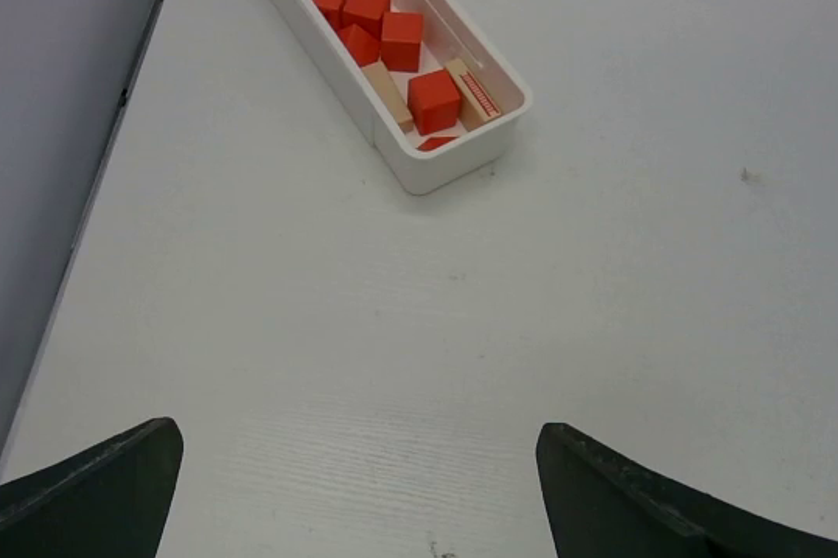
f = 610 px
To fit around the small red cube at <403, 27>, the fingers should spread 2.9 centimeters.
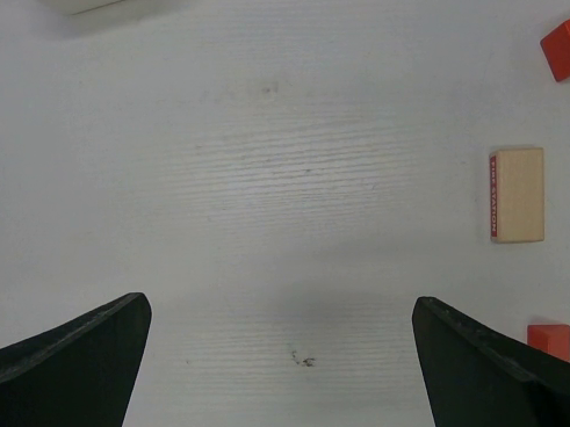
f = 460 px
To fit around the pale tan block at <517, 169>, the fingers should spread 3.1 centimeters.
